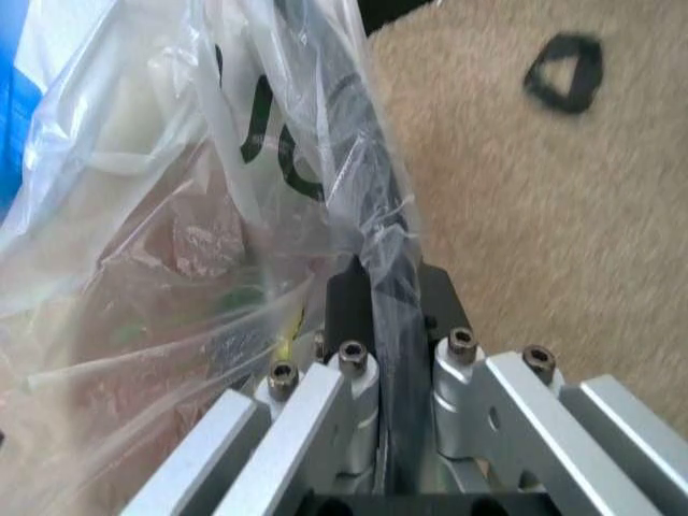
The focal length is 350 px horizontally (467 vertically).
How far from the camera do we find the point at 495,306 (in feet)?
1.069
